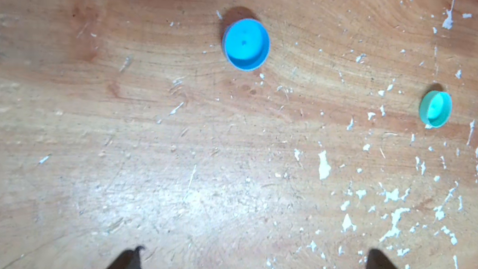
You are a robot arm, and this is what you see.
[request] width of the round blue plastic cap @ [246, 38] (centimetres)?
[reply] 2.7
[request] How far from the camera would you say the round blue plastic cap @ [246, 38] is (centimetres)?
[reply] 17.5
